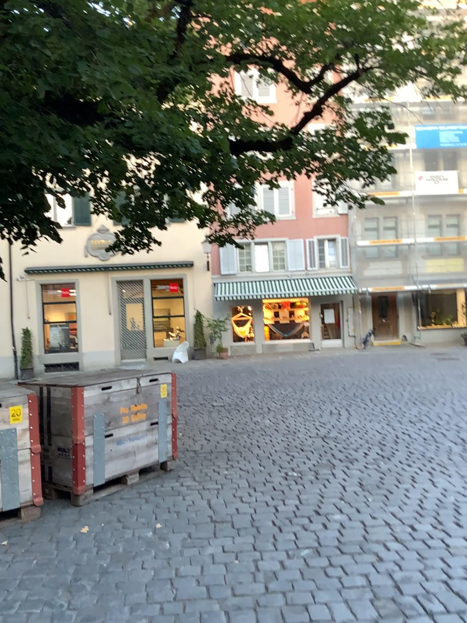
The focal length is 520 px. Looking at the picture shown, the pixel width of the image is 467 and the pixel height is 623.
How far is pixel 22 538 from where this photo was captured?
11.4 feet

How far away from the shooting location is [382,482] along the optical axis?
4.25 m

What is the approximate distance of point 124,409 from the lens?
4.59 m

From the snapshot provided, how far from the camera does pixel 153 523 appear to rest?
3.61 m

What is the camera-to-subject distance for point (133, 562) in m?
3.06

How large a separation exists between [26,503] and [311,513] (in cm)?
208

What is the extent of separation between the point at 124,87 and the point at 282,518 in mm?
3192

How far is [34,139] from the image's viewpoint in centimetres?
402

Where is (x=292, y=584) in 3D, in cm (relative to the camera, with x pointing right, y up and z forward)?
(32, -150, 277)

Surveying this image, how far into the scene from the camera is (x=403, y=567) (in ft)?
9.50

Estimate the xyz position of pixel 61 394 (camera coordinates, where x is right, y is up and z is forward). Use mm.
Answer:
(-1422, -742, 4273)

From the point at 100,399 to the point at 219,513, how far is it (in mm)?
1385

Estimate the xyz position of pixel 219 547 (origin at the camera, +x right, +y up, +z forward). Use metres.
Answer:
(-0.08, -1.51, 3.21)

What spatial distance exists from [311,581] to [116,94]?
3.31 meters

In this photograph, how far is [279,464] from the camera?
480 centimetres

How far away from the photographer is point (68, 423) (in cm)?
421
